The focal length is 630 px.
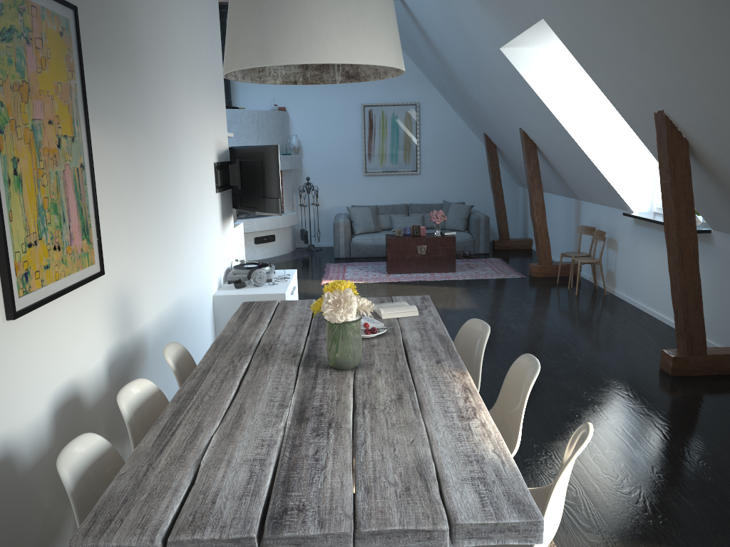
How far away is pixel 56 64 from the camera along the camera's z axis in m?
2.53

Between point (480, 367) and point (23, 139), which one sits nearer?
point (23, 139)

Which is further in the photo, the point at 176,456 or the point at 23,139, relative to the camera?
the point at 23,139

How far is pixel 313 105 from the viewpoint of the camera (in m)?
10.6

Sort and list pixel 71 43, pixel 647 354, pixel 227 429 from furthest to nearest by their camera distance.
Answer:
1. pixel 647 354
2. pixel 71 43
3. pixel 227 429

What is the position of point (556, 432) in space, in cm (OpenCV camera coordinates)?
(112, 94, 371)

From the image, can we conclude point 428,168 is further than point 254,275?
Yes

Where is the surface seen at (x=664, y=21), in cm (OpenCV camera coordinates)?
(161, -136, 340)

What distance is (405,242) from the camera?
27.6 feet

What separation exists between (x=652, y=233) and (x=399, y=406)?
4.77m

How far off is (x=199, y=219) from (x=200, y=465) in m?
3.31

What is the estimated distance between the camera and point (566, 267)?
8.02m

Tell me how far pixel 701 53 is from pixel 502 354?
264 centimetres

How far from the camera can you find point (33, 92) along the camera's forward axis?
2.34 metres

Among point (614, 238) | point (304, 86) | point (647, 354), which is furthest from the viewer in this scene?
point (304, 86)

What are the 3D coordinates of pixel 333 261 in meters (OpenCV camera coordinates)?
(-0.48, -0.19, 9.65)

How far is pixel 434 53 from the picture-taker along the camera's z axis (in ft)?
28.4

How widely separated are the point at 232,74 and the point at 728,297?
13.8ft

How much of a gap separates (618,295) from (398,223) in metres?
4.07

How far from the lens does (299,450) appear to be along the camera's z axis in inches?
74.8

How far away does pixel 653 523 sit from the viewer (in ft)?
9.21

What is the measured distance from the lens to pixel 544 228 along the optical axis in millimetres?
7948

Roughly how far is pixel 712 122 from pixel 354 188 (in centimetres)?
750
